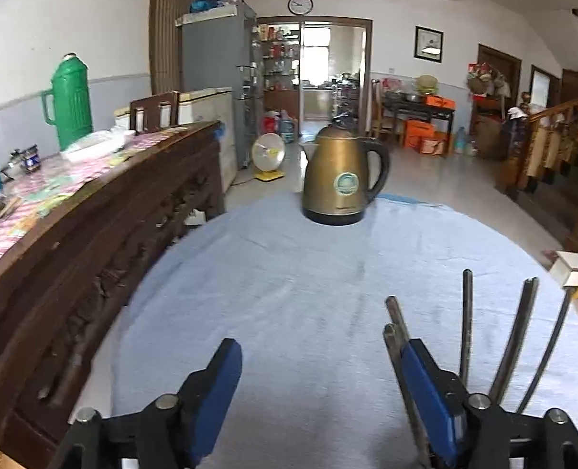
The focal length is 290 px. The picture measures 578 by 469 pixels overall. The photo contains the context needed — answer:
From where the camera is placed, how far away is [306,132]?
14.362 feet

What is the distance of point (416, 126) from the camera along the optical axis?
12.653ft

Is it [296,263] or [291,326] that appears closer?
[291,326]

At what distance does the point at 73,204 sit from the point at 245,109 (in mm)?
2923

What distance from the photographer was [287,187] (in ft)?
8.626

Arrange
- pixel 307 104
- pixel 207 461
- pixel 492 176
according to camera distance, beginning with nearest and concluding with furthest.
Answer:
pixel 207 461, pixel 492 176, pixel 307 104

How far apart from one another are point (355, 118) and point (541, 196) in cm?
308.4

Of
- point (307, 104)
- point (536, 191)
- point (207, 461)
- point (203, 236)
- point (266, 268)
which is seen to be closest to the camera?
point (207, 461)

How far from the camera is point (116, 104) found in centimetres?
169.5

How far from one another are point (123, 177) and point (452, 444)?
0.543 metres

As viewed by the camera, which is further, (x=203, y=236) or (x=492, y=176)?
(x=492, y=176)

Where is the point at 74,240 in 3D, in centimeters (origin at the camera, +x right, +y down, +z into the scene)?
(-30.7, -0.1, 33.7)

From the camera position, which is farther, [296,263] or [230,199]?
[230,199]

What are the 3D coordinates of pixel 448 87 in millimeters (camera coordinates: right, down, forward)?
(2477, -2496, 3828)

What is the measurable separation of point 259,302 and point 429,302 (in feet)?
0.928

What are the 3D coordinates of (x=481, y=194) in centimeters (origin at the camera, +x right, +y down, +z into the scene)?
(208.8, -50.5, 271.1)

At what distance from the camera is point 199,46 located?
251.2cm

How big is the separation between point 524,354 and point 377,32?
4852 mm

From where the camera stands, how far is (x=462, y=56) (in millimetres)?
3536

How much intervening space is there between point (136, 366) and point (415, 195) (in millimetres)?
2694

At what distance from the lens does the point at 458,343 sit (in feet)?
1.184

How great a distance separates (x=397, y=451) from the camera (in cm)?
23.7

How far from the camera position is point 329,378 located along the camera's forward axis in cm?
33.1
